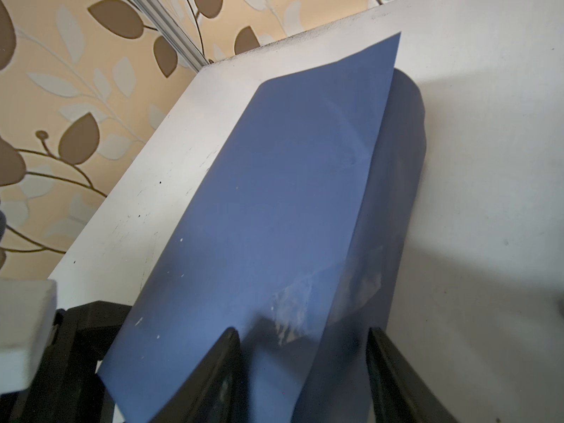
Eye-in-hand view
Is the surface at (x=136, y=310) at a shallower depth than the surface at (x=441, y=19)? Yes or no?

Yes.

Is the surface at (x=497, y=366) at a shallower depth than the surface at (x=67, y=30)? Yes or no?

Yes.

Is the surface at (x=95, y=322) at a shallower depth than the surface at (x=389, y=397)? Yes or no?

No.

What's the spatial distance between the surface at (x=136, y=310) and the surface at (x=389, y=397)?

About 0.149 m.

